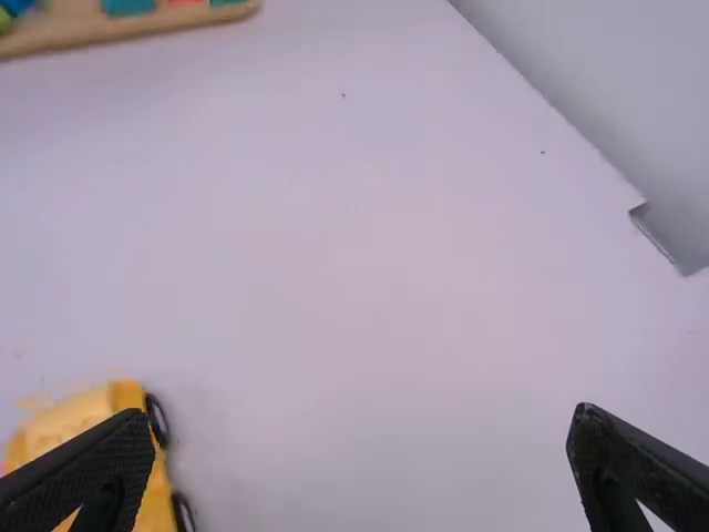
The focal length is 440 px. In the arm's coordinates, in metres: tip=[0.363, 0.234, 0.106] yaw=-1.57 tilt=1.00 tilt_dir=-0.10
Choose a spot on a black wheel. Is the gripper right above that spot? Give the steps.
Black wheel: at (156, 415)
Where the gripper would land: (313, 487)
Offset right in the picture ~ -0.077 m
Offset up in the picture ~ 0.028 m
Picture right, in the arm's axes = (cos(yaw), sin(yaw)) = (cos(-1.57), sin(-1.57)) = (0.001, -1.000)
Picture up, in the arm's axes = (-sin(yaw), cos(yaw)) = (1.000, 0.001)
Move = offset right * picture right + offset up * picture up = -0.077 * (0.001, -1.000) + 0.028 * (1.000, 0.001) = (0.028, 0.077) m
Target = tip + move = (0.363, 0.234) + (0.028, 0.077) = (0.391, 0.311) m
Distance to move = sqrt(0.028**2 + 0.077**2) = 0.082 m
Lined up (within 0.02 m)? 0.082 >= 0.02, so no
